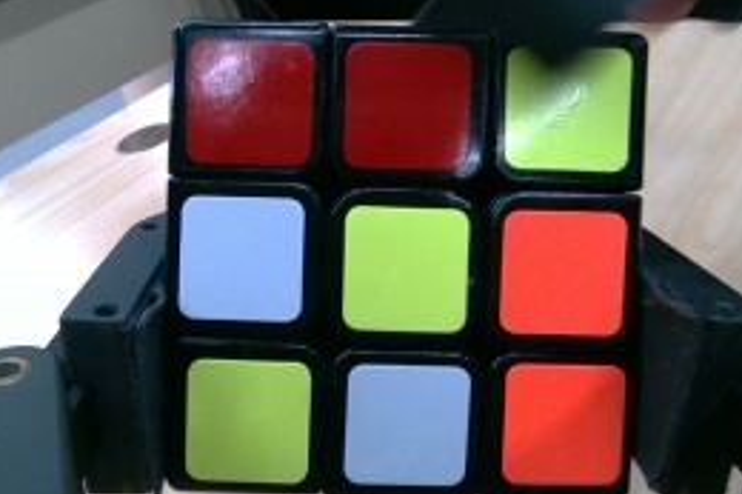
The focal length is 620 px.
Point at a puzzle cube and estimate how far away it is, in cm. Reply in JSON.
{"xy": [403, 272], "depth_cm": 8.1}
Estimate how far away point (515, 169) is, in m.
0.079
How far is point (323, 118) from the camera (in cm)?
8.1
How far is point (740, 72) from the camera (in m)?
0.354
